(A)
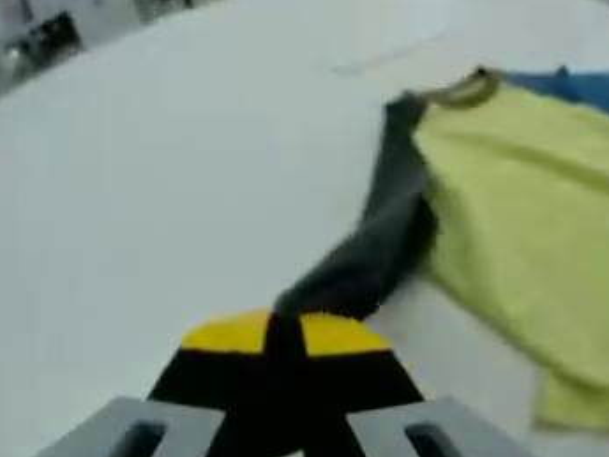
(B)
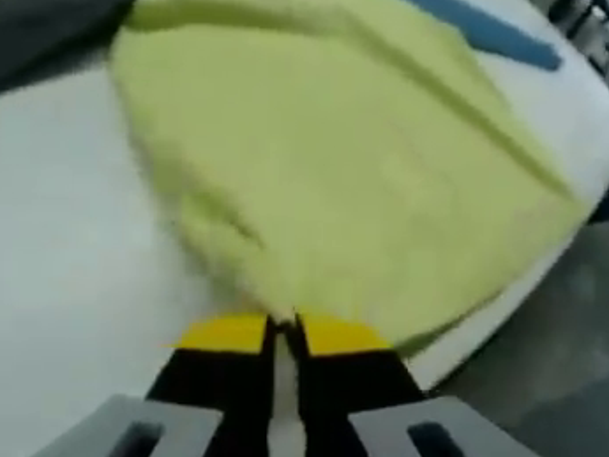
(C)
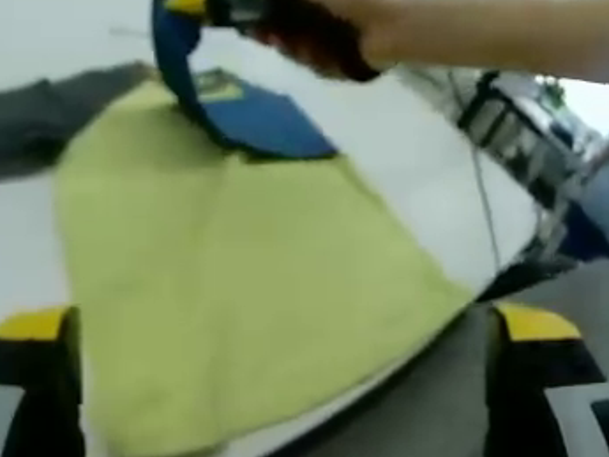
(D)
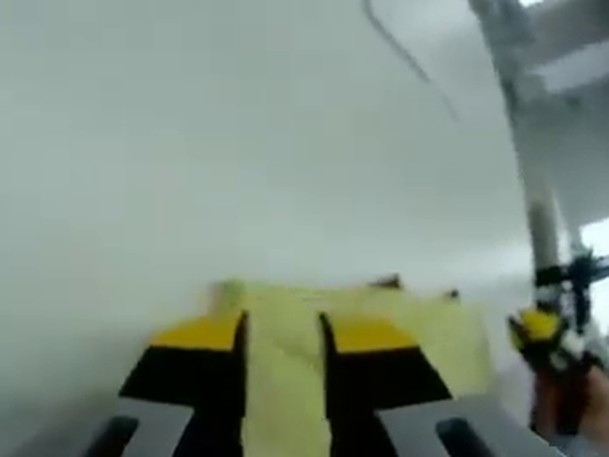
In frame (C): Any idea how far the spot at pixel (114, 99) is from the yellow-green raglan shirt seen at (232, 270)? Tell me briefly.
Straight line: 233 mm.
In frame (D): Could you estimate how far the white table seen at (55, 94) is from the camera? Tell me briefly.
The camera is 120 mm from the white table seen at (55, 94).
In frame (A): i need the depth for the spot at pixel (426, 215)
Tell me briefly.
It's 311 mm away.
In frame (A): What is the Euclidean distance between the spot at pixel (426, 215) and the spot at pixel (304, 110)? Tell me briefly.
The distance is about 230 mm.
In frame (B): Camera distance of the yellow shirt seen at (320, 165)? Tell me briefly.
208 mm, roughly.
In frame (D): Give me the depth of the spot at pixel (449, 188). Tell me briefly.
436 mm or so.
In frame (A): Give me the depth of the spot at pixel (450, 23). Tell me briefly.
I'd say 565 mm.
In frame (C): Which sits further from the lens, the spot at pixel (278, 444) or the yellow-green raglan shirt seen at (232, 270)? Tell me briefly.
The farther one is the yellow-green raglan shirt seen at (232, 270).
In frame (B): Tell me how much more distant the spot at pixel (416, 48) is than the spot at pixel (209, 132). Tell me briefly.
107 mm farther.
